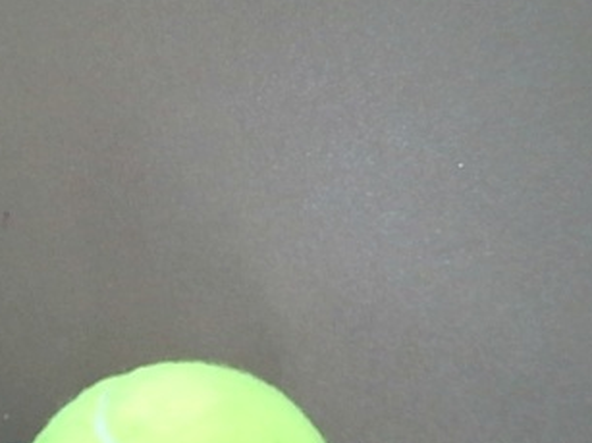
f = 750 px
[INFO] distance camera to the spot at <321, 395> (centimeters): 18
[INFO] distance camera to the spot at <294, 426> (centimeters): 14
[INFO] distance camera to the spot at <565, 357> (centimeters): 19
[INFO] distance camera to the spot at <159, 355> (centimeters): 18
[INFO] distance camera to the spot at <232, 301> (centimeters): 18
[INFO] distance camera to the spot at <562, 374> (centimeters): 19
